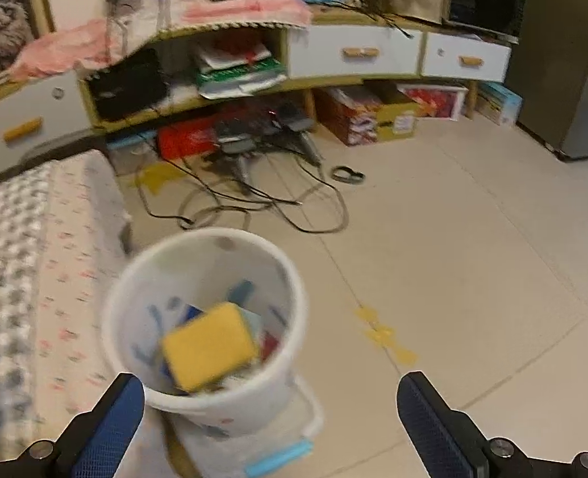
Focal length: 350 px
The z-distance from the camera to the surface at (326, 61) is 36.9 inches.
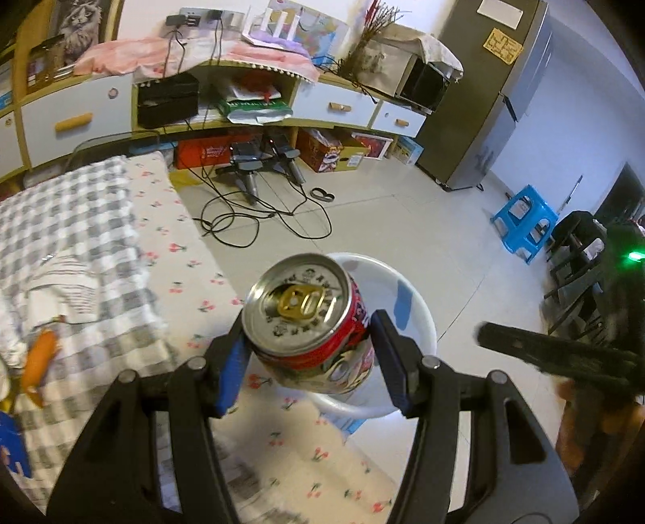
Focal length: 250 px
The z-distance from the camera to the surface at (212, 133) is 29.8 inches.
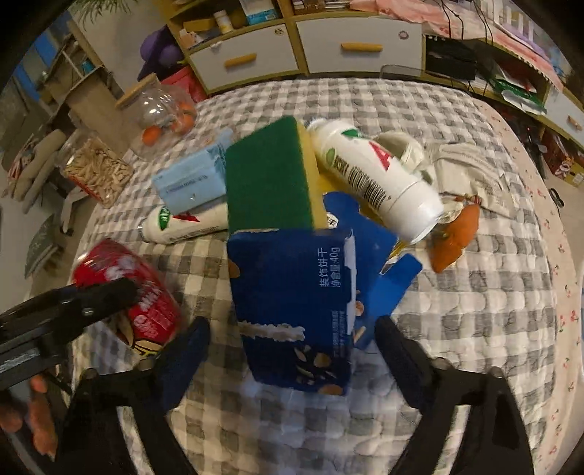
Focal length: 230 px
The z-distance from the camera to the surface at (361, 264) is 4.8 inches.
